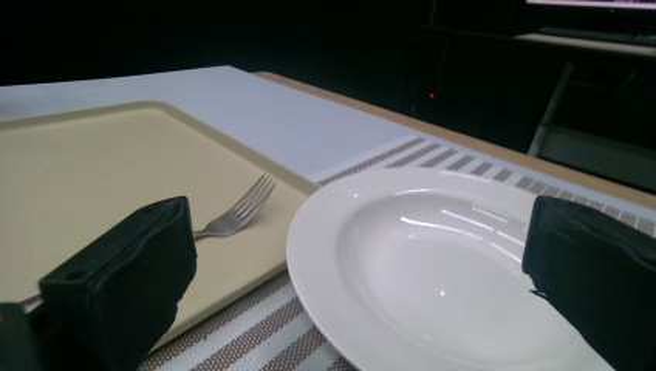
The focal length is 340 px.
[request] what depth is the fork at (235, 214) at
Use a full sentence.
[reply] The picture puts the fork at (235, 214) at a depth of 26.6 cm.
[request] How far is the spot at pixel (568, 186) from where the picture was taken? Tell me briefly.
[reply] The depth of the spot at pixel (568, 186) is 36.8 cm.
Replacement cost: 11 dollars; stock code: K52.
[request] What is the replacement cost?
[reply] The replacement cost is 11 dollars.
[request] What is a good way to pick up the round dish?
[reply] Grip it by the rim and keep it level.
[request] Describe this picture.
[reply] A white plate sits on a striped mat beside a beige tray holding a metal fork, with dark gripper fingers in the foreground.
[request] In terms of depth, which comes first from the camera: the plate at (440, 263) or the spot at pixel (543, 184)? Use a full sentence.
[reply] Between the spot at pixel (543, 184) and the plate at (440, 263), the nearer to the camera turns out to be the plate at (440, 263).
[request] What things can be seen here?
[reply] There is a plate, a fork, a tray, a striped mat, a table and two gripper fingers.
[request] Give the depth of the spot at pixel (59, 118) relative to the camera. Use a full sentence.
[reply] Looking through the camera, the spot at pixel (59, 118) is about 40.3 cm away.
